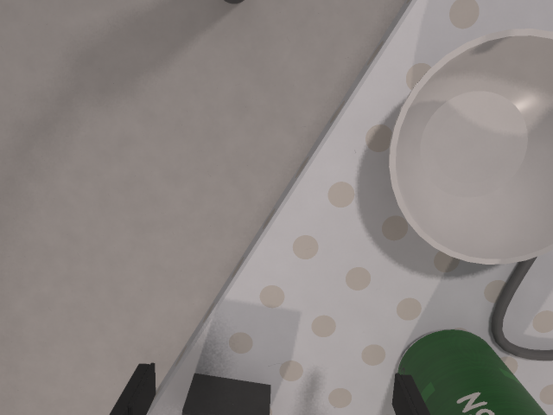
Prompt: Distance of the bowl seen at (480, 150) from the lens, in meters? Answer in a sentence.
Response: The camera sees the bowl seen at (480, 150) at a depth of 0.247 m.

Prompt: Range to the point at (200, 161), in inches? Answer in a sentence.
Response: The point at (200, 161) sits 47.2 in from the camera.

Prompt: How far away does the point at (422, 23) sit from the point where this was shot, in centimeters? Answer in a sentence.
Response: Along the camera's viewing axis, the point at (422, 23) is 23.4 cm out.

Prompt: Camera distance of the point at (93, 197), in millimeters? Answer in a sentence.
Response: Measured from the camera, the point at (93, 197) is 1231 mm away.

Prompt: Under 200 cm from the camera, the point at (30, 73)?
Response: yes

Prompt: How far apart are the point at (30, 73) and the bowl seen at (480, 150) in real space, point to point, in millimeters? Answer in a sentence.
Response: As the crow flies, the point at (30, 73) to the bowl seen at (480, 150) is 1236 mm.

